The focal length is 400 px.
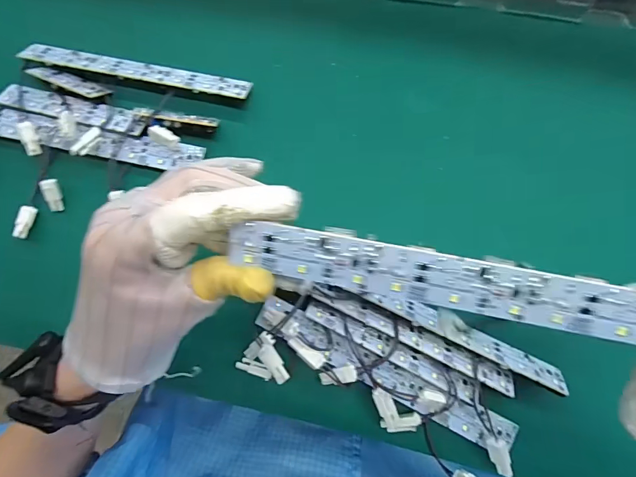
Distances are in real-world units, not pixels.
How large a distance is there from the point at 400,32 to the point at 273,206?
26.8 cm

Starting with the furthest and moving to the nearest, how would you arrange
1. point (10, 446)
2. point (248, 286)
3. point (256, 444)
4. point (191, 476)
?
point (256, 444) → point (191, 476) → point (10, 446) → point (248, 286)

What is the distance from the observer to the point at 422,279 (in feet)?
0.566

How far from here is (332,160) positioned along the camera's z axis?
370 millimetres

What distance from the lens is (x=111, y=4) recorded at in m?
0.405

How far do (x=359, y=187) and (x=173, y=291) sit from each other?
0.234 metres

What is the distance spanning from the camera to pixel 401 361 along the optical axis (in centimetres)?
28.6

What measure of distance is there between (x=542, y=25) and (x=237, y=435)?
0.420 meters

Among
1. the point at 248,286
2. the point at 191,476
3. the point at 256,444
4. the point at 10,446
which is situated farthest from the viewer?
the point at 256,444

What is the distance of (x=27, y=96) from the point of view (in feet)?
1.029

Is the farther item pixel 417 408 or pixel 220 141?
pixel 220 141

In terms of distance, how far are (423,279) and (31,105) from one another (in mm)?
335

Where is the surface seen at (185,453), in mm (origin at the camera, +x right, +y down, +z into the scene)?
(-108, 175, 319)

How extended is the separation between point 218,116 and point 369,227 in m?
0.165

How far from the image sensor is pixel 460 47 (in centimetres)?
34.9

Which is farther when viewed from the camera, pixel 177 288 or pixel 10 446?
pixel 10 446

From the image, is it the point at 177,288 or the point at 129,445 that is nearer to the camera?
the point at 177,288

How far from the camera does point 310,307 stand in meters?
0.293

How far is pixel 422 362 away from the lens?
29.0cm

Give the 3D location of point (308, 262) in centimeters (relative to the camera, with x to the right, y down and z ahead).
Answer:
(-0.4, 1.0, 17.3)

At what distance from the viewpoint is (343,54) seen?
0.359 metres

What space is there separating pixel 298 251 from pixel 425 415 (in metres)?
0.188

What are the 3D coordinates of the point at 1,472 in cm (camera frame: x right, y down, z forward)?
(-21.6, 15.9, 25.5)
